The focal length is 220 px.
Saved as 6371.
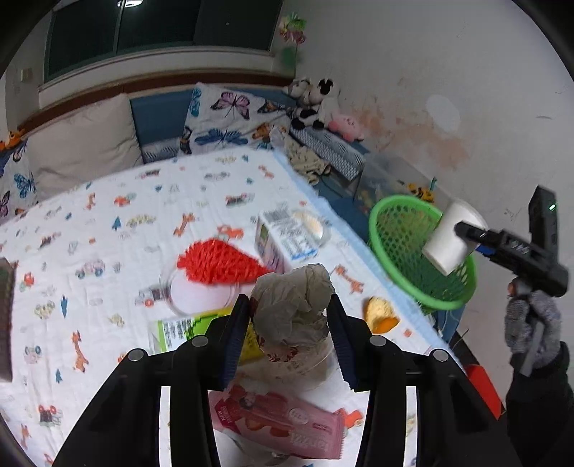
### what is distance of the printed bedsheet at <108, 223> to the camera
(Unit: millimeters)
~273 mm

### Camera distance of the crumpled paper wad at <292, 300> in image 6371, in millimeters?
~106 mm

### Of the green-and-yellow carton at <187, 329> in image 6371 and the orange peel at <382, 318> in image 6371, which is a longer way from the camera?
The orange peel

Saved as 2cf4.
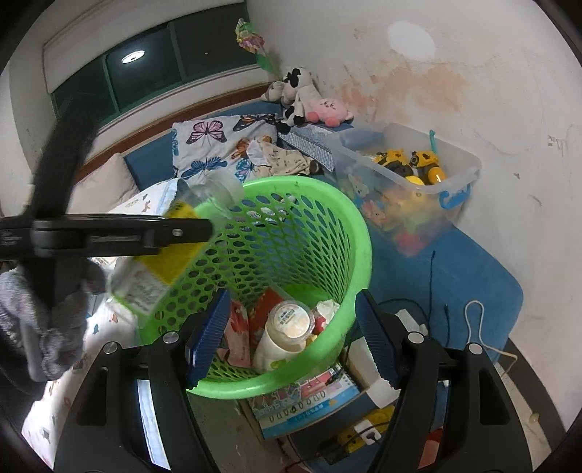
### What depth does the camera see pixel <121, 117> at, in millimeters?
~1295 mm

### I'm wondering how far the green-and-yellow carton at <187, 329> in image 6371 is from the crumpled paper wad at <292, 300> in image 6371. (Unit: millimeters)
~119 mm

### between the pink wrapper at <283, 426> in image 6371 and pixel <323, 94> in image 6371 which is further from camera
Pixel <323, 94> in image 6371

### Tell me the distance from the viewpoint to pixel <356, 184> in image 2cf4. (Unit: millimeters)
~653 mm

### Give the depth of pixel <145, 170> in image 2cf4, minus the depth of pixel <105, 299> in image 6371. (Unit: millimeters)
860 mm

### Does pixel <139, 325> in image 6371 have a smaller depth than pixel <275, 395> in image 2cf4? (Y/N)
Y

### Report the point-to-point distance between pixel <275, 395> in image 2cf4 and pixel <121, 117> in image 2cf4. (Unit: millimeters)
~2164 mm

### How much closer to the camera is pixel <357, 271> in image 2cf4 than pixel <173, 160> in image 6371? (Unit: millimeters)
265 mm

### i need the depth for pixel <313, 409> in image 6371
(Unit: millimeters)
~168 mm

